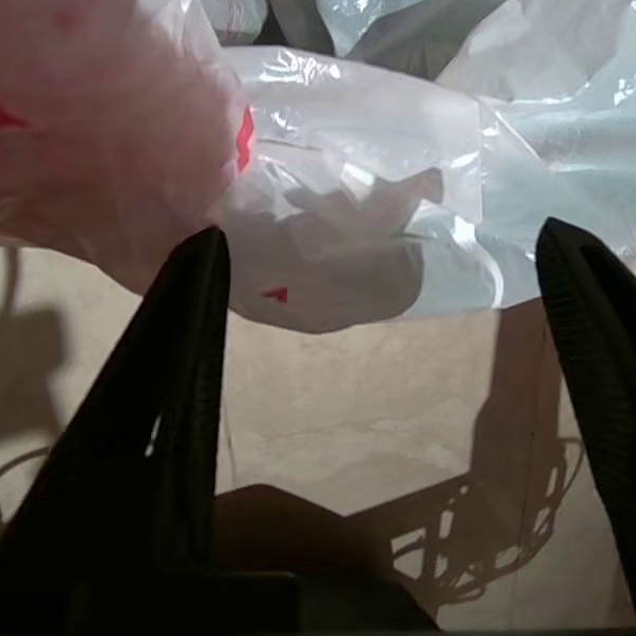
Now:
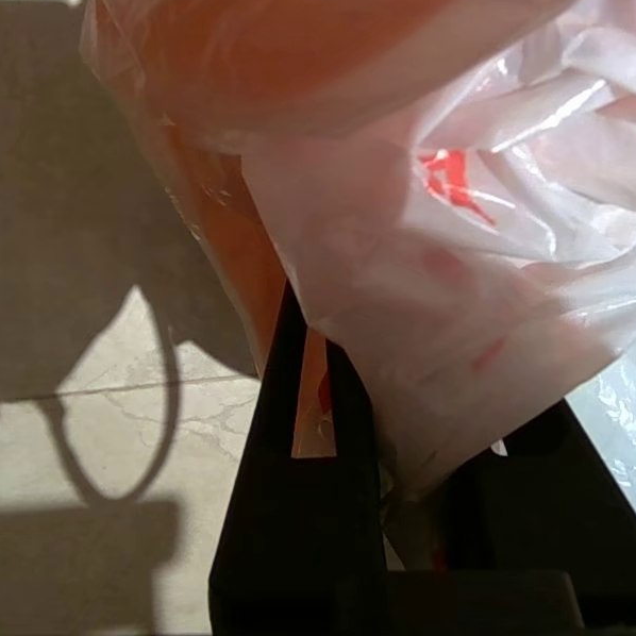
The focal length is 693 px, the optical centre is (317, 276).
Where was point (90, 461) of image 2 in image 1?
out of view
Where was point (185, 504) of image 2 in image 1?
[67, 312]
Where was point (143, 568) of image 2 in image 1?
[37, 375]
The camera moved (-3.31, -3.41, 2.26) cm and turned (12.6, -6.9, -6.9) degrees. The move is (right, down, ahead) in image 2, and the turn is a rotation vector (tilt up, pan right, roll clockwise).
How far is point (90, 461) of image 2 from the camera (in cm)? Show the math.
Same point in image 1: out of view, so can't triangulate
Estimated depth ≈ 38.6 cm
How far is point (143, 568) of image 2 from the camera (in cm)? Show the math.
Same point in image 1: (37, 375)
Lens distortion: small
Without the rotation = (37, 375) rotated by (-12.6, 6.9, 6.9) degrees = (100, 499)
Disparity in y = 499 - 568 = -69 px
Pixels from centre = 499 - 276 = 223 px
Depth = (focal length × move down - pixels from centre × move ahead) / disparity = (693 × (-3.41) - 223 × 2.26) / (-69) = (-2363.13 - 503.98) / (-69) = -2867.11 / (-69) = 41.6 cm
